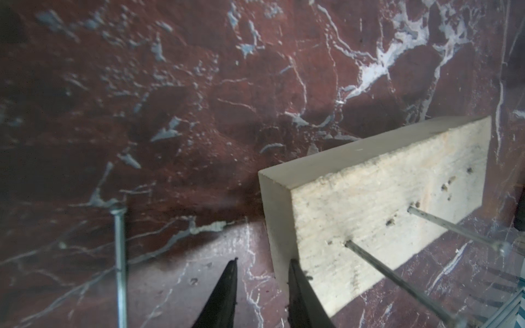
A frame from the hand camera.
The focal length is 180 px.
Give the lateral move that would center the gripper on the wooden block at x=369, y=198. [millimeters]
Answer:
61 mm right.
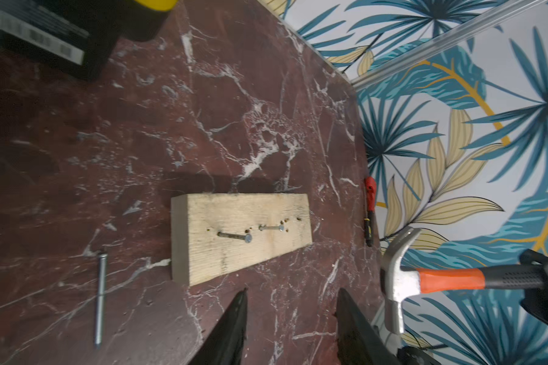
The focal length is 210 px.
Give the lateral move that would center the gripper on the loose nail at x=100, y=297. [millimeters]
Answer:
154 mm left.
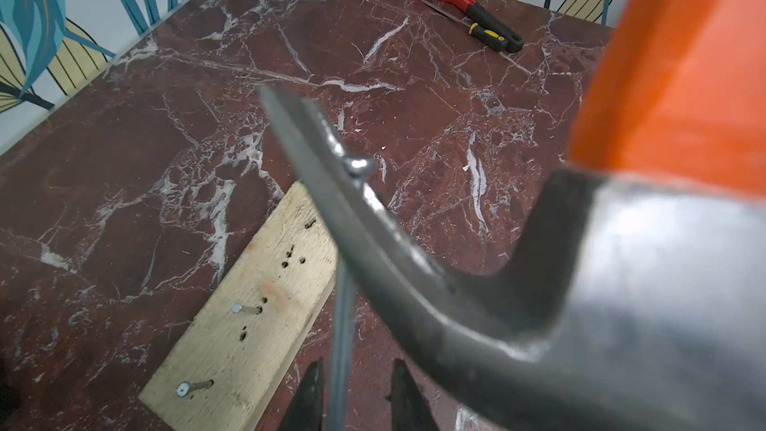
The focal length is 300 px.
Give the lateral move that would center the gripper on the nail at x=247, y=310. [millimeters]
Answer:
87 mm left.
